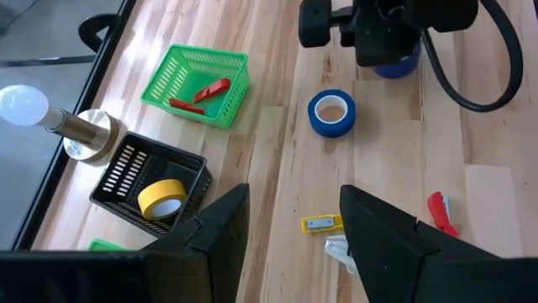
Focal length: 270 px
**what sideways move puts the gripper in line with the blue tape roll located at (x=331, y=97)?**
Right by 7.2 cm.

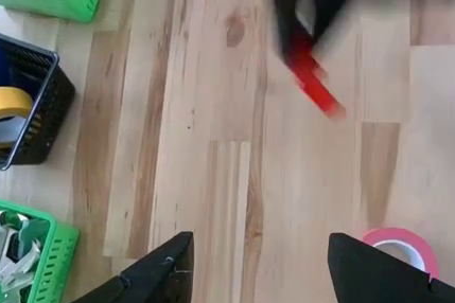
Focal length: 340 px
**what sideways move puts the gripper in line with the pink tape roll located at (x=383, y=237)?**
Right by 10.4 cm.

